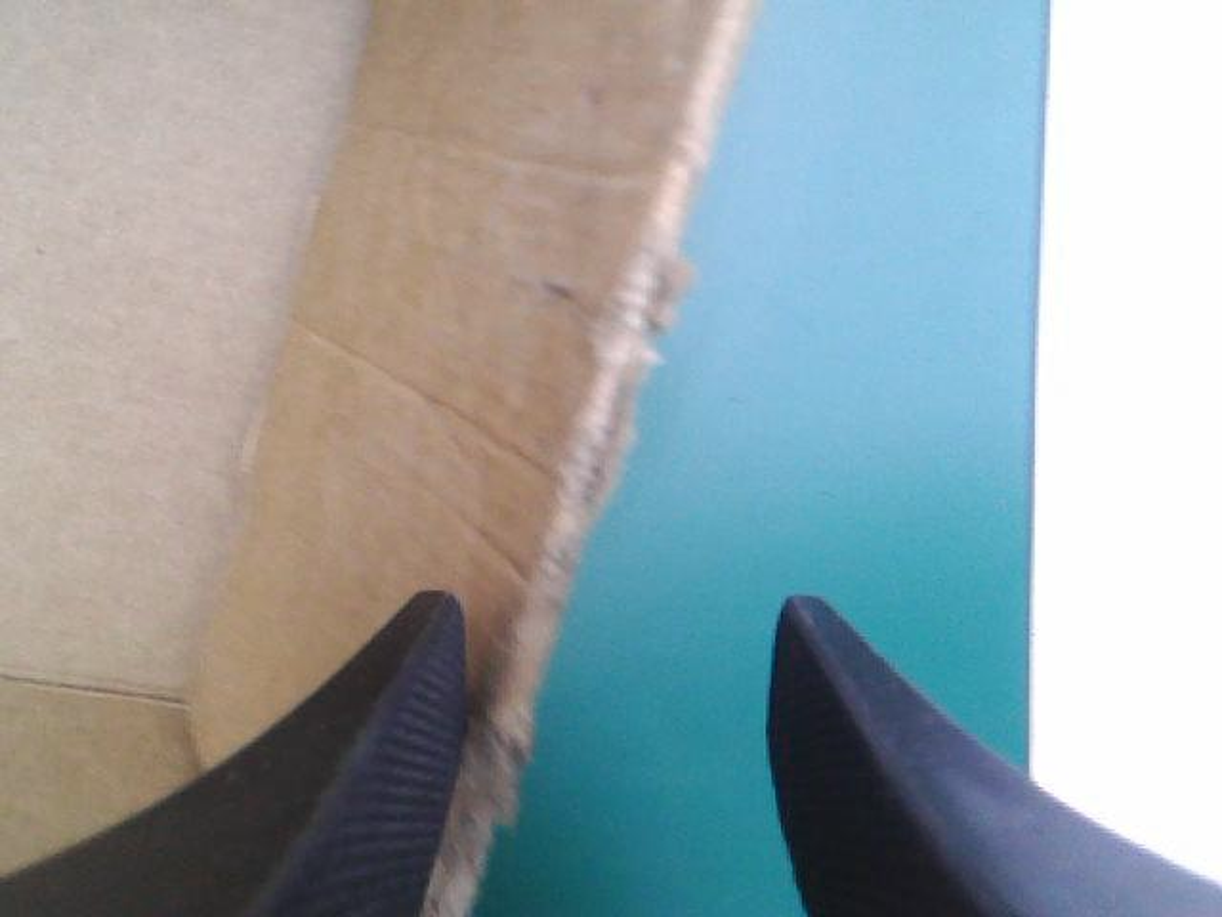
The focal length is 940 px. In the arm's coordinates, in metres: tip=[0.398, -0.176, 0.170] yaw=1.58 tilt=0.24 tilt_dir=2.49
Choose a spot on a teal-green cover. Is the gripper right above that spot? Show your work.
Teal-green cover: pixel (833, 449)
Spot straight below the gripper: (551, 477)
Error right in the picture: about 0.071 m
Error up in the picture: about 0.004 m
Picture right, in the arm's axes = (cos(yaw), sin(yaw)) = (cos(1.58), sin(1.58)) = (-0.009, 1.000)
Picture up, in the arm's axes = (-sin(yaw), cos(yaw)) = (-1.000, -0.009)
Move = error right * picture right + error up * picture up = 0.071 * (-0.009, 1.000) + 0.004 * (-1.000, -0.009) = (-0.005, 0.071) m
Goal = tip + move = (0.398, -0.176) + (-0.005, 0.071) = (0.393, -0.105) m
Distance to move = sqrt((-0.005)^2 + 0.071^2) = 0.071 m
Lined up (within 0.02 m)? 0.071 >= 0.02, so no
